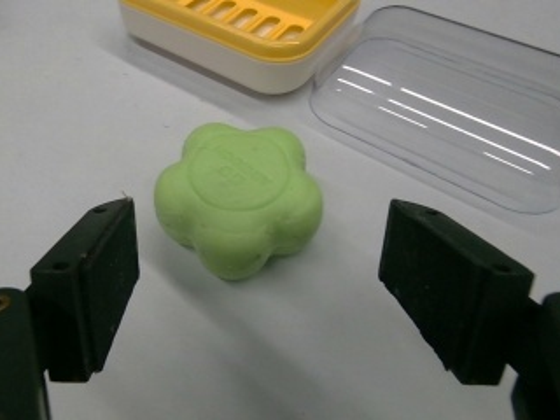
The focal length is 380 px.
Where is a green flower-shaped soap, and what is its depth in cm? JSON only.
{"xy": [238, 198], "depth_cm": 13.5}
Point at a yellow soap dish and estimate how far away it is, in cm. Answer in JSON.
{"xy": [242, 32], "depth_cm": 19.0}
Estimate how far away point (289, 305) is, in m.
0.150
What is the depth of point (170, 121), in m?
0.207
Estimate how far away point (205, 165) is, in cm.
14.4
